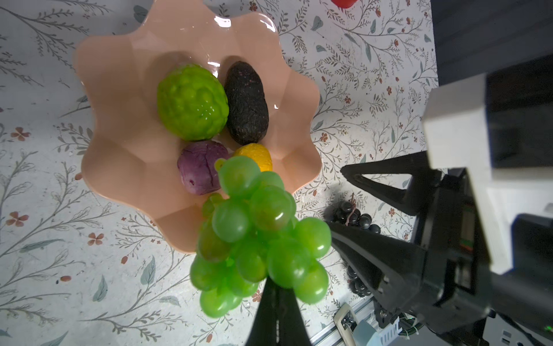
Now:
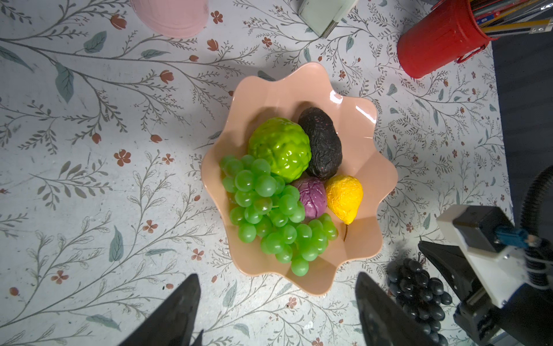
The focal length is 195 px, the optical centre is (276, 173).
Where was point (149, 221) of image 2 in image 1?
[13, 213]
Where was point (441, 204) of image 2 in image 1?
[376, 144]
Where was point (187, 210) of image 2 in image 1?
[68, 192]
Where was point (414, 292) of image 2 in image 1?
hidden
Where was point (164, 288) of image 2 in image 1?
[58, 282]
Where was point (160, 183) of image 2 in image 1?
[18, 166]
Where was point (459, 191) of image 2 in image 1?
[394, 128]
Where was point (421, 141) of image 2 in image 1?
[353, 80]
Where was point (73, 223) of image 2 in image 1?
out of view
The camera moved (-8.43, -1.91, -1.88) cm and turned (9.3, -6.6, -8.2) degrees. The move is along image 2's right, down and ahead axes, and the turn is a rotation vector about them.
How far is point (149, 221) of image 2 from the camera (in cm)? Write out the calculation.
In image 1: (13, 213)
Lens distortion: small
With the camera's turn undone = (13, 213) rotated by (-9.3, 6.6, 8.2) degrees = (57, 206)
Disparity in x = 57 - 149 = -92 px
Pixels from centre = 57 - 276 = -219 px
Depth = (focal length * move right - pixels from centre * move ahead) / disparity = (195 * (-8.43) - (-219) * (-1.88)) / (-92) = (-1643.85 - 411.72) / (-92) = -2055.57 / (-92) = 22.3 cm
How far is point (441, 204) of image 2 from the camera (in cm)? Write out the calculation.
In image 1: (376, 144)
Lens distortion: small
With the camera's turn undone = (376, 144) rotated by (-9.3, 6.6, 8.2) degrees = (407, 192)
Disparity in x = 407 - 441 = -34 px
Pixels from centre = 407 - 276 = 131 px
Depth = (focal length * move right - pixels from centre * move ahead) / disparity = (195 * (-8.43) - 131 * (-1.88)) / (-34) = (-1643.85 - (-246.28)) / (-34) = -1397.57 / (-34) = 41.1 cm
